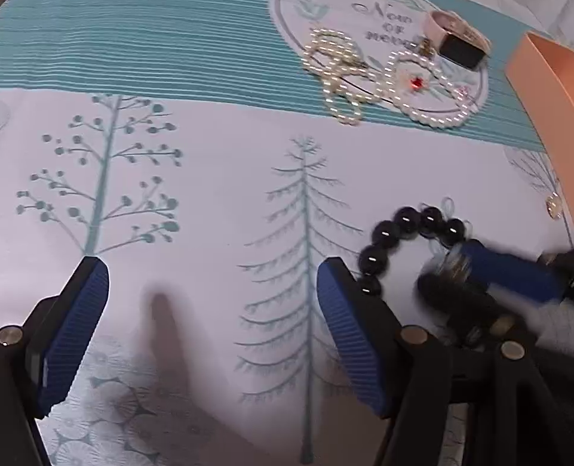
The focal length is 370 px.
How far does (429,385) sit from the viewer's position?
0.233 ft

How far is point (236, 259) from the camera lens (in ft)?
0.542

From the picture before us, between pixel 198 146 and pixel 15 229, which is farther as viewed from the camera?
pixel 198 146

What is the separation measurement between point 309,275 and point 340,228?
0.098 feet

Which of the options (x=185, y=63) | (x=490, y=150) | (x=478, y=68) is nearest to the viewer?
(x=185, y=63)

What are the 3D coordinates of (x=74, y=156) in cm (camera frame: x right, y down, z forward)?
(-10.9, -3.7, 16.4)

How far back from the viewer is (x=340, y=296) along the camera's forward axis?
0.108 metres

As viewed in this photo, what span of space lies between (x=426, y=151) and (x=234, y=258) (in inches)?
5.44

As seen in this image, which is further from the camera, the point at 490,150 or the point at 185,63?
the point at 490,150

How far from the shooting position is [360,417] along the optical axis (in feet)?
0.492

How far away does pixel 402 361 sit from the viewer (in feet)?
0.270

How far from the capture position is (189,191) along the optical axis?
17.2cm

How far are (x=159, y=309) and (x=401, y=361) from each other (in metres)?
0.105

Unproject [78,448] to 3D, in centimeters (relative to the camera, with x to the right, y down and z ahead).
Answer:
(-7.8, 9.7, 11.7)

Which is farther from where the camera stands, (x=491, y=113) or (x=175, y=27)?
(x=491, y=113)

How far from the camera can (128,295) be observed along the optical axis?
5.80 inches

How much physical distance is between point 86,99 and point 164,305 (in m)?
0.128

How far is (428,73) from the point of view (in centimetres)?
25.5

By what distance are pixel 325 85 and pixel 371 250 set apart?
0.112 metres

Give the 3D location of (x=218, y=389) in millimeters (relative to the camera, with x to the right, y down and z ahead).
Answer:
(-25, 67, 142)

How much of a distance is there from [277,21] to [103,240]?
200 mm

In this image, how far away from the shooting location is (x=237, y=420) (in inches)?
5.48

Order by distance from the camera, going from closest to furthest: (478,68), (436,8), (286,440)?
(286,440)
(478,68)
(436,8)
